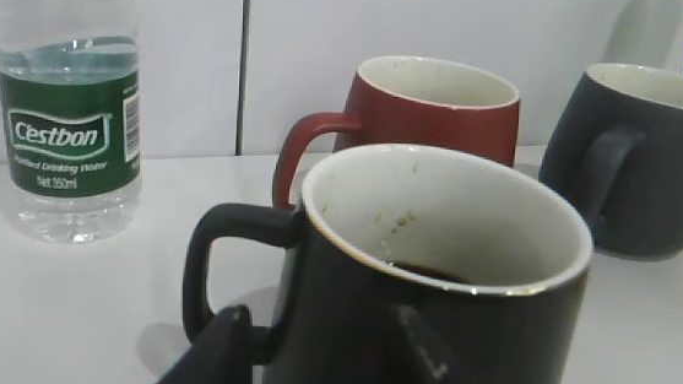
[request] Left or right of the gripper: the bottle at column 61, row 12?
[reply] left
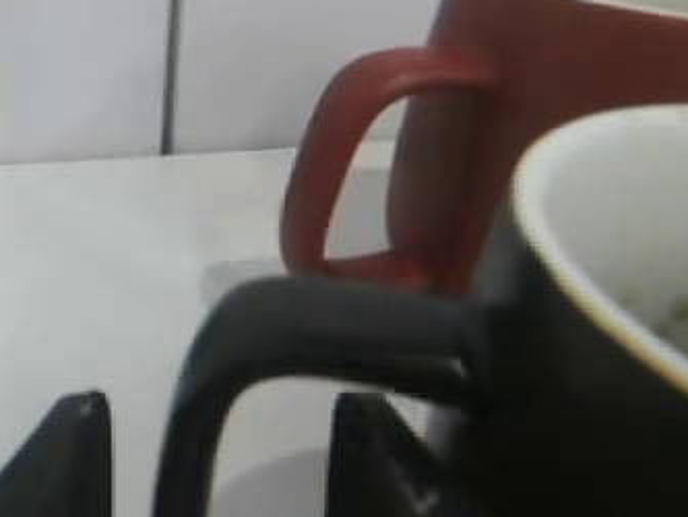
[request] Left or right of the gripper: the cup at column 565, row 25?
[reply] right
